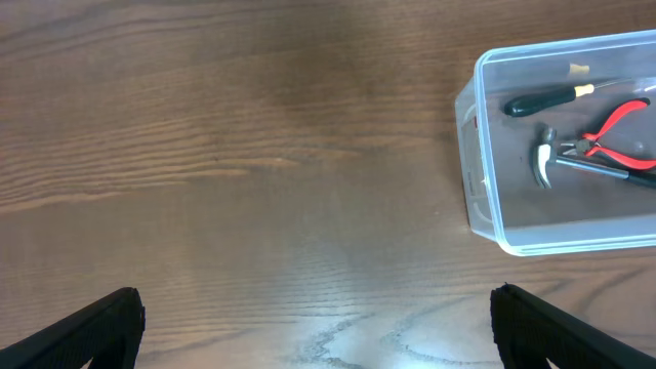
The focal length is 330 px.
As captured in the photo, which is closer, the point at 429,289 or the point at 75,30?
the point at 429,289

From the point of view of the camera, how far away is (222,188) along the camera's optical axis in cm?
40.1

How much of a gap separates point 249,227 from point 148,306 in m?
0.312

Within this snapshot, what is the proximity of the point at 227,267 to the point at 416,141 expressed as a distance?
0.885 feet

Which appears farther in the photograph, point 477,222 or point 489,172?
point 477,222

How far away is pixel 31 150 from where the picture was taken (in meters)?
0.415

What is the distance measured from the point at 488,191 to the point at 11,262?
0.550 metres

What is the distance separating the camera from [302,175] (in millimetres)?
398

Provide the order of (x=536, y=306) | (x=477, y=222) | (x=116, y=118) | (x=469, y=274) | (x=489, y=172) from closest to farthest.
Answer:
(x=536, y=306)
(x=489, y=172)
(x=477, y=222)
(x=469, y=274)
(x=116, y=118)

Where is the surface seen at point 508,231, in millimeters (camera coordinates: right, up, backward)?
(206, -53, -383)

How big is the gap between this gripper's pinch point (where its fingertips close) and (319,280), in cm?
30.4

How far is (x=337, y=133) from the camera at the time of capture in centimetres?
40.0

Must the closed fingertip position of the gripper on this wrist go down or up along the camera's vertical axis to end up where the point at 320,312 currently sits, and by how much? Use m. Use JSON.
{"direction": "down", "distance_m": 0.114}

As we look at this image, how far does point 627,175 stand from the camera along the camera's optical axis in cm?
37.3

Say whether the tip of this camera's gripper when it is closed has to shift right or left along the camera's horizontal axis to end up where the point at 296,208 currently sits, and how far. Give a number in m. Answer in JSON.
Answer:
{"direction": "left", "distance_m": 0.039}

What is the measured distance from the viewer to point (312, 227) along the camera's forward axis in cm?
39.4

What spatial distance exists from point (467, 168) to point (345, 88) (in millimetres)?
169

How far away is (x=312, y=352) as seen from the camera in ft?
1.261

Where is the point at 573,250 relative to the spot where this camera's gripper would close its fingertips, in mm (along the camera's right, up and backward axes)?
(217, -24, -198)

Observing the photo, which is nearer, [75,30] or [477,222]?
[477,222]

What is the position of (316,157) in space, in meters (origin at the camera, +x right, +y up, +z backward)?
(-0.017, 0.033, -0.399)

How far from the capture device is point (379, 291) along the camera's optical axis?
1.265 ft

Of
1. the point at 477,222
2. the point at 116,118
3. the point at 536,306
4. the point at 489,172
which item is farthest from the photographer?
the point at 116,118

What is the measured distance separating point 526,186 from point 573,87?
0.397 ft

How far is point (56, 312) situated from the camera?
401 mm

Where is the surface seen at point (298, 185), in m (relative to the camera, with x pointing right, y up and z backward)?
(-0.038, 0.000, -0.397)

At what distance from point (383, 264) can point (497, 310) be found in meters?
0.311
